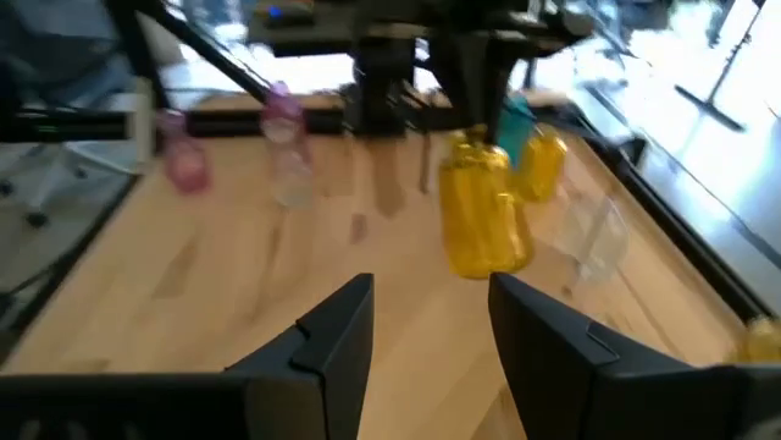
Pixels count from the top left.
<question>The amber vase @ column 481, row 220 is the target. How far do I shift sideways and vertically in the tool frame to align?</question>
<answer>4.9 cm to the right and 4.4 cm down</answer>
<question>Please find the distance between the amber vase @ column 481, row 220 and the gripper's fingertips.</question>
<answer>About 18.4 cm</answer>
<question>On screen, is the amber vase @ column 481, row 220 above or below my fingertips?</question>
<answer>Above</answer>
